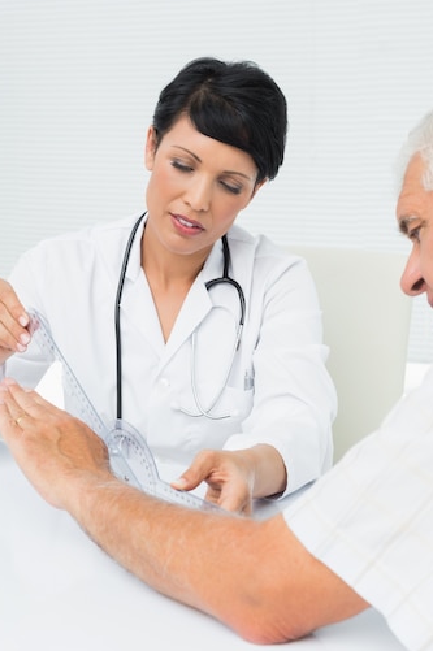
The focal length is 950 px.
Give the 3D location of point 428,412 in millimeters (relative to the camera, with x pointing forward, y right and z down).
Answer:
(834, 187, 77)

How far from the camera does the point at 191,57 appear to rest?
3926 mm

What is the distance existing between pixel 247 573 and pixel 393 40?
9.86 ft

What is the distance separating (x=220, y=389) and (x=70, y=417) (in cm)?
43

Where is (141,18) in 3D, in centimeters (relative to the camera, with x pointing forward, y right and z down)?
(398, -31, -127)

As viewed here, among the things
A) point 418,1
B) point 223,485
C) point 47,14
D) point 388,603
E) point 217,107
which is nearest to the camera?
point 388,603

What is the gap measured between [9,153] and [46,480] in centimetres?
341

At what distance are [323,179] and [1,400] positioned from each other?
2.59 m

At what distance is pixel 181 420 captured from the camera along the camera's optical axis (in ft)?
5.46

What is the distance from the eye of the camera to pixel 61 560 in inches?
43.2

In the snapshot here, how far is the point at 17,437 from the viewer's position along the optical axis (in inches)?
49.6

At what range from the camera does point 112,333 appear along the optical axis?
172cm

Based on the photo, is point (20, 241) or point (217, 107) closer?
point (217, 107)

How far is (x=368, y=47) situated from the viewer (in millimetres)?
3574

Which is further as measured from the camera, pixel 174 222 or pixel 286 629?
pixel 174 222

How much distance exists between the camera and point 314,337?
1.67 metres

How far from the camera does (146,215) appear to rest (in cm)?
185

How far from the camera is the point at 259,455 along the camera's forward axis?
1359 millimetres

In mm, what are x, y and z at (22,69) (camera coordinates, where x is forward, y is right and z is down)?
(4253, -854, -1128)

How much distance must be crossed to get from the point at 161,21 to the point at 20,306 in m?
2.71

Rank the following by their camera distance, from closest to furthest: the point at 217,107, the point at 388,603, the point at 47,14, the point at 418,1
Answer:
the point at 388,603
the point at 217,107
the point at 418,1
the point at 47,14

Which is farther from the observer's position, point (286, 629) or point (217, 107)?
point (217, 107)

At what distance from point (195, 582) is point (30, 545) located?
1.00 ft
